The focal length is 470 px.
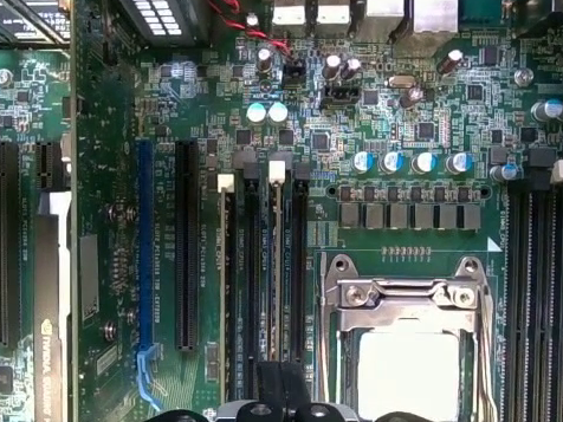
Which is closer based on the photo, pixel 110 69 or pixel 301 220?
pixel 110 69

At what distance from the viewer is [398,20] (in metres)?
0.186

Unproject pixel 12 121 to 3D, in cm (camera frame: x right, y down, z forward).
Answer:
(-12.0, -4.0, 20.0)

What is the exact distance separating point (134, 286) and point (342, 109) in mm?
116

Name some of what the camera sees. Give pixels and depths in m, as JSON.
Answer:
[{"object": "CPU socket", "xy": [405, 352], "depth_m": 0.201}, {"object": "white latch", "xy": [277, 170], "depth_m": 0.187}, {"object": "ram", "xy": [274, 287], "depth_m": 0.201}]

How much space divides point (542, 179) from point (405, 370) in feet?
0.317

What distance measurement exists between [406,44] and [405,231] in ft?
0.254

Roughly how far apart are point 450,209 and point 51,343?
0.163m

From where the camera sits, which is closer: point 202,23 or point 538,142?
point 202,23

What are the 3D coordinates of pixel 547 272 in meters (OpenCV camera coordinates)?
(0.114, 0.027, 0.208)

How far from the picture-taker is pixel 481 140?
0.210m

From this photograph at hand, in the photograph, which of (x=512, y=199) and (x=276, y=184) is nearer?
(x=276, y=184)

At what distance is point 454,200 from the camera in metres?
0.208

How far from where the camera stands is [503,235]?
209mm

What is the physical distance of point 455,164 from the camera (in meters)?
0.202

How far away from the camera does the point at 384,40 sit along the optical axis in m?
0.205

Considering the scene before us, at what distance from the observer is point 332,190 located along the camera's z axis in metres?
0.205

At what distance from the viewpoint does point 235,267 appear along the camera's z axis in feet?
0.655
